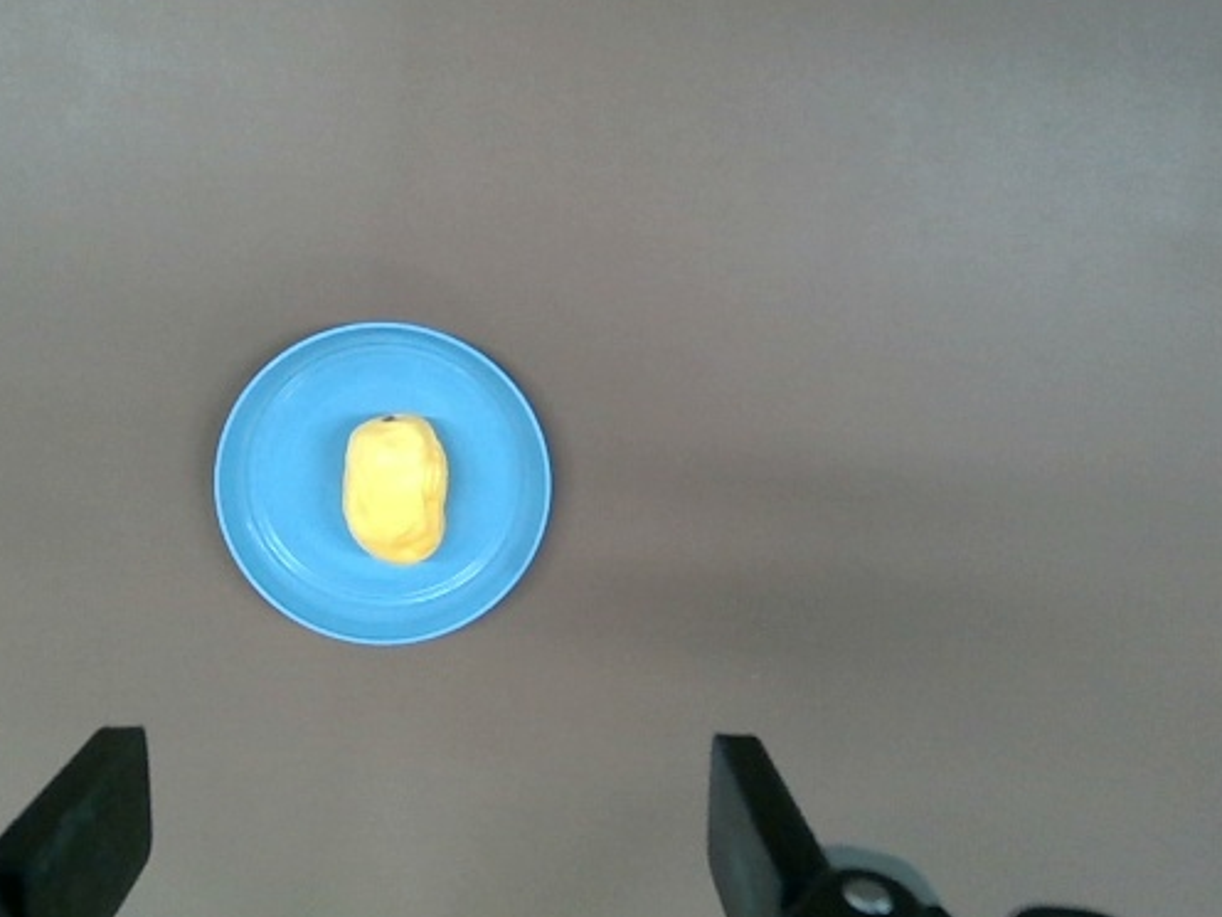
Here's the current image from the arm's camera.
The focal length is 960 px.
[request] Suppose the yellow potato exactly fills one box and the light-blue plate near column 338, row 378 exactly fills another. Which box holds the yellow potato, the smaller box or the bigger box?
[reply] The smaller box.
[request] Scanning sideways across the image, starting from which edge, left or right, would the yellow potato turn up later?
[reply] Right.
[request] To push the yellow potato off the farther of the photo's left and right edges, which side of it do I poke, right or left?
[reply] Left.
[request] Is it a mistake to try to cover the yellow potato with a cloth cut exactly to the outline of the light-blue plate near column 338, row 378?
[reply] No.
